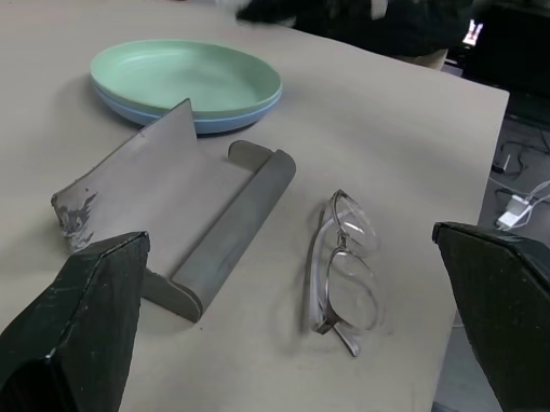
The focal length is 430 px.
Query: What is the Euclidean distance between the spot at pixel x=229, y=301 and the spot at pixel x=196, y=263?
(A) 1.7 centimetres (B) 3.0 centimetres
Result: B
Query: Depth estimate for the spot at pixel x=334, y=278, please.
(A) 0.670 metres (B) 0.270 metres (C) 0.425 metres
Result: B
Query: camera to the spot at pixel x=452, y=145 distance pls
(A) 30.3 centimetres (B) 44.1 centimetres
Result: B
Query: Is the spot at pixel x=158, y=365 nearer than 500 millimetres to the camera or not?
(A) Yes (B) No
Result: A
